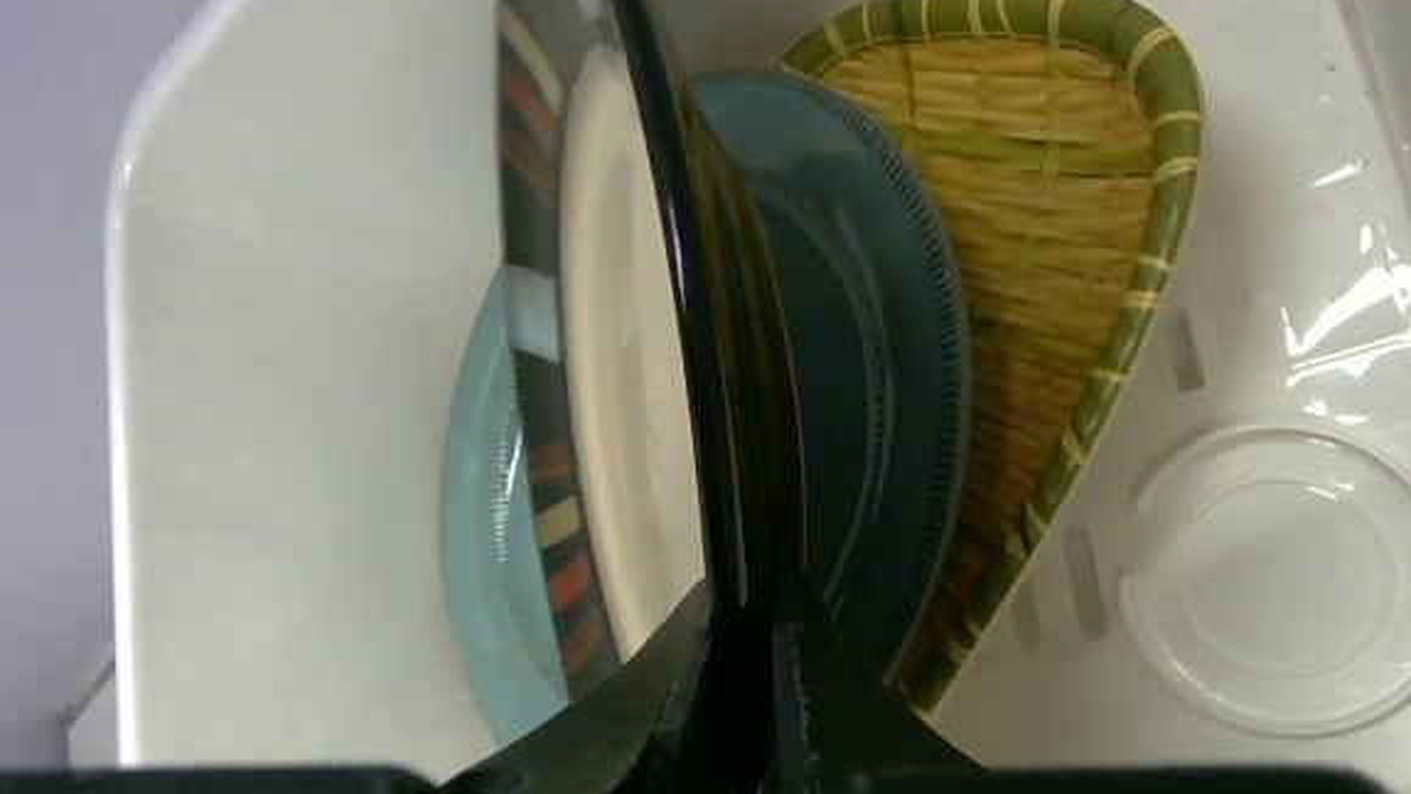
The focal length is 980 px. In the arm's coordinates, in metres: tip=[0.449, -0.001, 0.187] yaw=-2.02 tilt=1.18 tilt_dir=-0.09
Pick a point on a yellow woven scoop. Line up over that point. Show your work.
Yellow woven scoop: at (1038, 102)
Where the gripper would land: (1131, 611)
Gap right in the picture ~ 0.009 m, ignoring height (the point only appears left of the landing spot because of the viewpoint)
Gap up in the picture ~ 0.120 m
Picture right, in the arm's axes = (cos(yaw), sin(yaw)) = (cos(-2.02), sin(-2.02)) = (-0.434, -0.901)
Picture up, in the arm's axes = (-sin(yaw), cos(yaw)) = (0.901, -0.434)
Move = gap right * picture right + gap up * picture up = 0.009 * (-0.434, -0.901) + 0.120 * (0.901, -0.434) = (0.104, -0.060) m
Target = tip + move = (0.449, -0.001) + (0.104, -0.060) = (0.553, -0.061) m
Length of the move = sqrt(0.104**2 + (-0.060)**2) = 0.120 m
Lined up before moving (within 0.02 m)? 0.120 >= 0.02, so no
